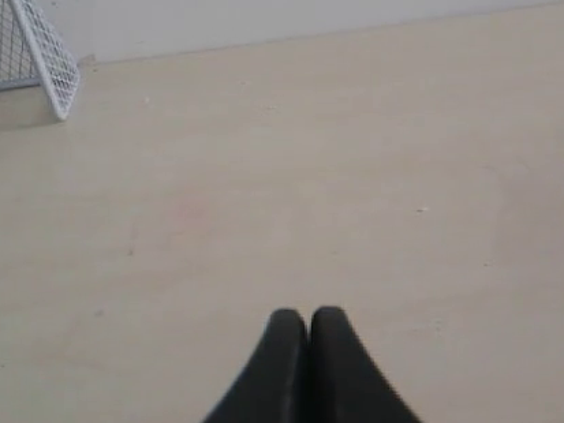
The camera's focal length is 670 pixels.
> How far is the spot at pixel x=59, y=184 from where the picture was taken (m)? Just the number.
0.510
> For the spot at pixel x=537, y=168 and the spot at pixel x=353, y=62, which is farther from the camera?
spot at pixel x=353, y=62
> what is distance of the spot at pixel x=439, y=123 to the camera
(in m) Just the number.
0.498
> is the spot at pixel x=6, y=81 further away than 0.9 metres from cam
No.
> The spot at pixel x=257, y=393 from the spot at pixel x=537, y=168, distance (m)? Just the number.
0.392
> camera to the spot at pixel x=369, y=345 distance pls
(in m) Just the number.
0.344
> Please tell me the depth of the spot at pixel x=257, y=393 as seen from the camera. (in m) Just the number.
0.088
